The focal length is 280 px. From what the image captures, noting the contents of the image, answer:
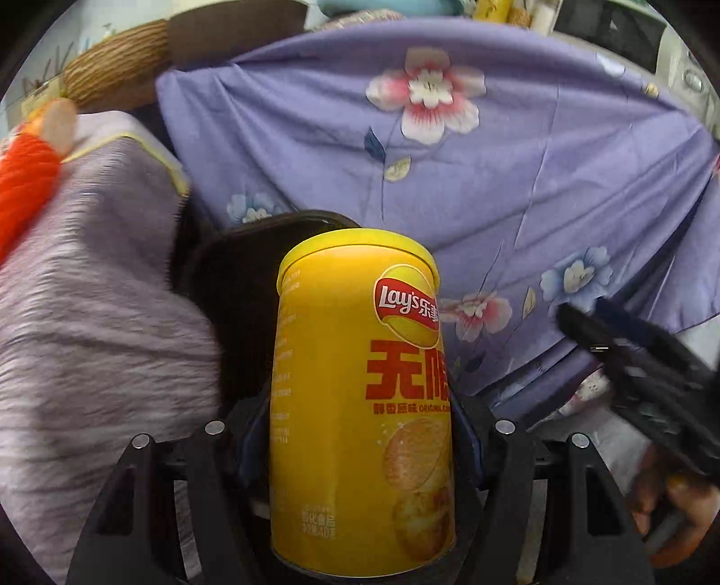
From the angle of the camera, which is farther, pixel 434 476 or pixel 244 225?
pixel 244 225

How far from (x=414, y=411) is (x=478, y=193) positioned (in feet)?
1.15

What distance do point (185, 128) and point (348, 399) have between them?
49.1cm

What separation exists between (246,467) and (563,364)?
47.5 cm

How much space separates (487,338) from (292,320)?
1.543 ft

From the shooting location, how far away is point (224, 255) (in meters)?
0.29

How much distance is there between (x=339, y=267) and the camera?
8.5 centimetres

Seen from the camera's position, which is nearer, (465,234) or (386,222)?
(465,234)

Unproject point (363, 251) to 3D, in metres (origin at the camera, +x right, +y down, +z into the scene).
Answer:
(0.001, -0.016, 0.087)

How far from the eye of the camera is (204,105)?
30.6 centimetres

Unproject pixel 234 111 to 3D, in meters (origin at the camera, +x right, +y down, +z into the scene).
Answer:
(-0.193, -0.290, 0.315)

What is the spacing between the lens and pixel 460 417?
0.08 meters

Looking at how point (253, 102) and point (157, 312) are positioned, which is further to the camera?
point (253, 102)

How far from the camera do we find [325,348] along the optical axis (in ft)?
0.25

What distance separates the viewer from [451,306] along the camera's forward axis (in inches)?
19.46

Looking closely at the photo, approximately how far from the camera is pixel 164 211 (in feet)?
0.47

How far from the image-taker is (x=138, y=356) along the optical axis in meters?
0.08

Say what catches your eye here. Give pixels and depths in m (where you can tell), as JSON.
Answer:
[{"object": "striped grey-purple cloth", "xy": [90, 338]}, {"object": "dark trash bin", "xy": [234, 269], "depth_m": 0.317}, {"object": "orange net", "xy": [22, 189]}]
